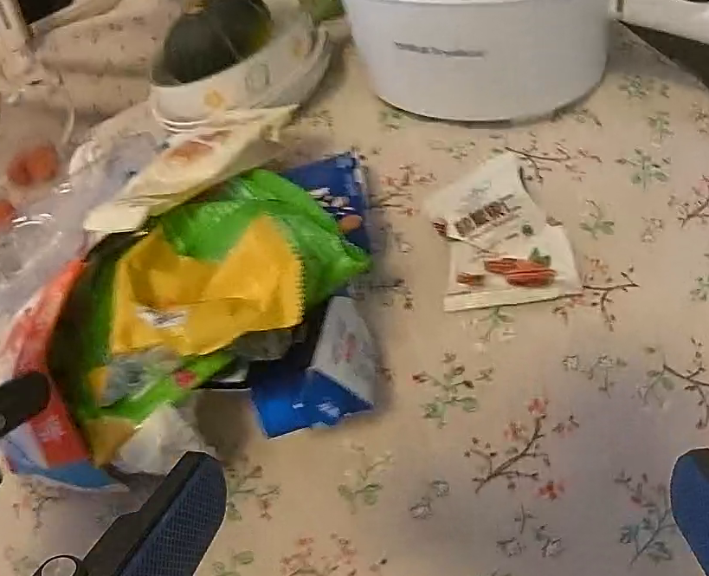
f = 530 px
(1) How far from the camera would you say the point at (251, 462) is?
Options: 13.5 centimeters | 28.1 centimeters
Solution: 28.1 centimeters
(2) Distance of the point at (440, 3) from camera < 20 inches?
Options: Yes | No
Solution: Yes
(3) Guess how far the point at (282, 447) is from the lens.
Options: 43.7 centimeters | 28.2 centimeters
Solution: 28.2 centimeters
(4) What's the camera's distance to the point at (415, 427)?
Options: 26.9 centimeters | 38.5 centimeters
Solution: 26.9 centimeters
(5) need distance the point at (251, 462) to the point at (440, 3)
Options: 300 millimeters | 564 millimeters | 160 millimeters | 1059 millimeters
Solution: 300 millimeters
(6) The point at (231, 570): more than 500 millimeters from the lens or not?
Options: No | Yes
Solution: No
